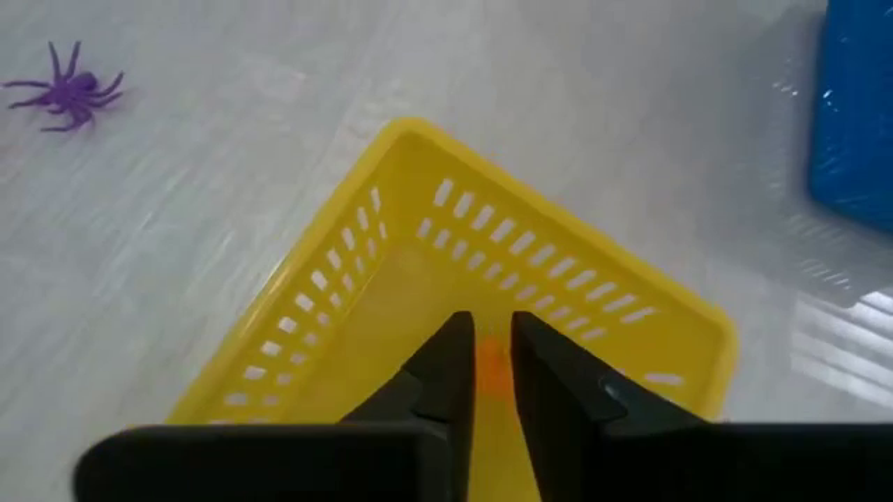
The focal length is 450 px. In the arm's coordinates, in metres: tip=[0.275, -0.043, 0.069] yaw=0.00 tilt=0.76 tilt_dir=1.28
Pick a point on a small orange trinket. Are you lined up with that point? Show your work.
Small orange trinket: at (491, 368)
Going straight down, the gripper lands at: (440, 364)
Error right in the image ≈ 0.018 m
Error up in the image ≈ -0.002 m
Image right, in the arm's axes = (cos(yaw), sin(yaw)) = (cos(0.00), sin(0.00)) = (1.000, 0.000)
Image up, in the arm's axes = (-sin(yaw), cos(yaw)) = (0.000, 1.000)
Move = error right × image right + error up × image up = 0.018 × (1.000, 0.000) + (-0.002) × (0.000, 1.000) = (0.018, -0.002) m
Target = tip + move = (0.275, -0.043) + (0.018, -0.002) = (0.293, -0.045) m
Distance to move = √(0.018² + (-0.002)²) = 0.018 m
Lined up (within 0.02 m)? 0.018 < 0.02, so yes
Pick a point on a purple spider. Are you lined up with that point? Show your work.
Purple spider: at (63, 95)
Going straight down, the gripper lands at: (440, 364)
Error right in the image ≈ -0.134 m
Error up in the image ≈ 0.083 m
Image right, in the arm's axes = (cos(yaw), sin(yaw)) = (cos(0.00), sin(0.00)) = (1.000, 0.000)
Image up, in the arm's axes = (-sin(yaw), cos(yaw)) = (0.000, 1.000)
Move = error right × image right + error up × image up = -0.134 × (1.000, 0.000) + 0.083 × (0.000, 1.000) = (-0.134, 0.083) m
Target = tip + move = (0.275, -0.043) + (-0.134, 0.083) = (0.141, 0.040) m
Distance to move = √((-0.134)² + 0.083²) = 0.158 m
Lined up (within 0.02 m)? 0.158 ≥ 0.02, so no
